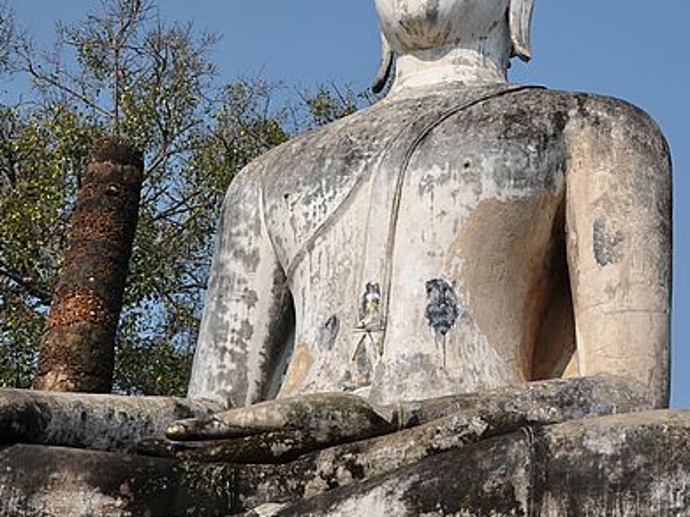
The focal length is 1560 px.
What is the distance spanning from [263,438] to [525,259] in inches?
59.7

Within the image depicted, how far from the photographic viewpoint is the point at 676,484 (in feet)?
14.4

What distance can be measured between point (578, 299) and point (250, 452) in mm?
1504

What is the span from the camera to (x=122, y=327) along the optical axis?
49.4 feet

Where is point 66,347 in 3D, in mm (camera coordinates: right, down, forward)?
(-1908, 609, 10833)

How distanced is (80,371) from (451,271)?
510cm

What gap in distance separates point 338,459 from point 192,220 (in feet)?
34.2

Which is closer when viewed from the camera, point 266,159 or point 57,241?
point 266,159

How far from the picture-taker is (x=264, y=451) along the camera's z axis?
5246 mm

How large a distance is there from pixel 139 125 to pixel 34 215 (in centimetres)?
166

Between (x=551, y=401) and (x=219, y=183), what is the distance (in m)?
10.4

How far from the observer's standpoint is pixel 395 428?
17.4 ft

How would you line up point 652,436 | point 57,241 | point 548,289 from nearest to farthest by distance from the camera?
1. point 652,436
2. point 548,289
3. point 57,241

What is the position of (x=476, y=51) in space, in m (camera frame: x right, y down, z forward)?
(0.61, -0.96, 7.19)

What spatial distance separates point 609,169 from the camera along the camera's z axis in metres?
6.12

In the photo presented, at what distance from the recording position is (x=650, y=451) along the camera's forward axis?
445 cm

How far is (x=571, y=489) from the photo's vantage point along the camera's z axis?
4.49 m

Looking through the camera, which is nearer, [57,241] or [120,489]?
[120,489]

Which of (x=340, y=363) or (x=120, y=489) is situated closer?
(x=120, y=489)

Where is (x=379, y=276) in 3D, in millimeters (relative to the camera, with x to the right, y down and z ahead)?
(139, 74, 6277)

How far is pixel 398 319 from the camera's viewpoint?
6.11 metres

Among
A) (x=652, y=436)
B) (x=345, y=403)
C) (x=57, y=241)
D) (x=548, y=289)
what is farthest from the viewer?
(x=57, y=241)

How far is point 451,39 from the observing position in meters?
7.13
